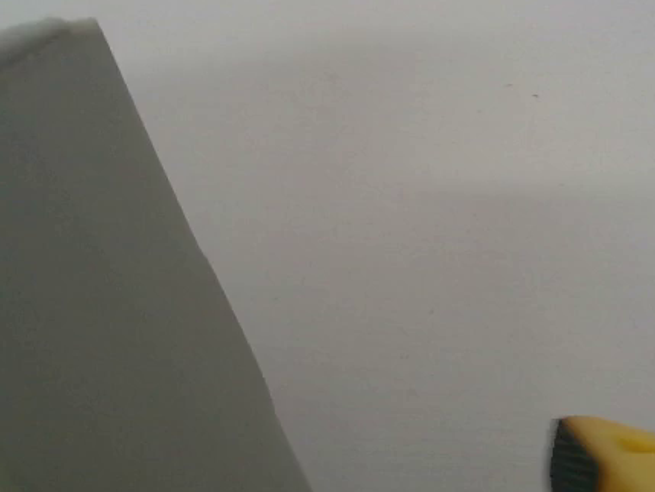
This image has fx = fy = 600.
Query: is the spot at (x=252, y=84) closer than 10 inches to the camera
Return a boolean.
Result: true
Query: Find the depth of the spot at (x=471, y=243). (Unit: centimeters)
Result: about 17.0 centimeters
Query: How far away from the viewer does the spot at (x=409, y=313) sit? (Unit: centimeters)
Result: about 16.5 centimeters
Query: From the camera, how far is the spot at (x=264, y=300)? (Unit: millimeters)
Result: about 174 millimeters
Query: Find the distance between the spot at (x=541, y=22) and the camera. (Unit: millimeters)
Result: about 195 millimeters
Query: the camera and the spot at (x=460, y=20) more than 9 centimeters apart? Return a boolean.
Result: true
